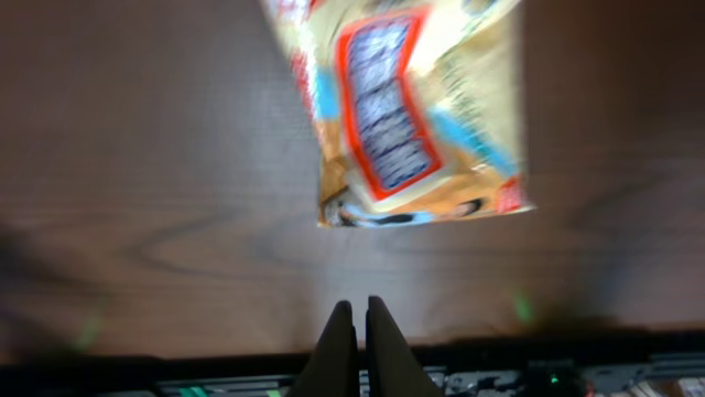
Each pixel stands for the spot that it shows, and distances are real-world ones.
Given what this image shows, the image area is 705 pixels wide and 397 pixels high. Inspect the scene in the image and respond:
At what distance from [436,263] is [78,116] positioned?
257 millimetres

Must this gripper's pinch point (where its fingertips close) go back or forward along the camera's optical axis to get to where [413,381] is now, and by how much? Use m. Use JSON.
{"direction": "back", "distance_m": 0.038}

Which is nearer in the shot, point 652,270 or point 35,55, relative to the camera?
point 35,55

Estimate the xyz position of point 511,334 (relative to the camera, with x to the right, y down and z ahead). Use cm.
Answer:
(16.3, 13.8, 35.6)

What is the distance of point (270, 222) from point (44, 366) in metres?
0.332

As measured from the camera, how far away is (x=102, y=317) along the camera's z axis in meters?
0.321

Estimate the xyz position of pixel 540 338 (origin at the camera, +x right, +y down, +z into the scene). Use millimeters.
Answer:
(195, 144, 362)

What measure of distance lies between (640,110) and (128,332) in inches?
17.31

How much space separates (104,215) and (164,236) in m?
0.041

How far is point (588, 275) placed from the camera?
29.9 cm

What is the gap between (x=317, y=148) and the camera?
0.710ft

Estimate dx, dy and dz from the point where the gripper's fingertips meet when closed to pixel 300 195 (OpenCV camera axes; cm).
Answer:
(-3.3, -3.6, 14.4)

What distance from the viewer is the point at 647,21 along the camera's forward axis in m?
0.175

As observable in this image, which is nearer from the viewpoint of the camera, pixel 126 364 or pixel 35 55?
pixel 35 55

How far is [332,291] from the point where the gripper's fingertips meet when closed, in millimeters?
217

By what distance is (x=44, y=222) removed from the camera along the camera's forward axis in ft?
0.812

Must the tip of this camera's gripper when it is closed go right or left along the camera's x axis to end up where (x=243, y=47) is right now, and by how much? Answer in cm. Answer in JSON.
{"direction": "left", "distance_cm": 5.3}

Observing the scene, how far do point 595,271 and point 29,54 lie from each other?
0.408 meters

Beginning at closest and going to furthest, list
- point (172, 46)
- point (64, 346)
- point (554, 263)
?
point (172, 46) < point (554, 263) < point (64, 346)

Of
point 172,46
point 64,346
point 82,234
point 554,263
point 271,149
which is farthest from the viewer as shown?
point 64,346

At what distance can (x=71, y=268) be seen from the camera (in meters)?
0.279

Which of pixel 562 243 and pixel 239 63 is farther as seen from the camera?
pixel 562 243

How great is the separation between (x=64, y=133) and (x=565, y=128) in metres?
0.295

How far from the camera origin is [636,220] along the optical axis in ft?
0.854

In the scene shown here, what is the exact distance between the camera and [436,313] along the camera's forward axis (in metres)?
0.329

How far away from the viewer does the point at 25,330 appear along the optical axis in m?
0.332

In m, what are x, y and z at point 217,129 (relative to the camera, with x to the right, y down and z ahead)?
(-0.076, -0.039, 0.207)
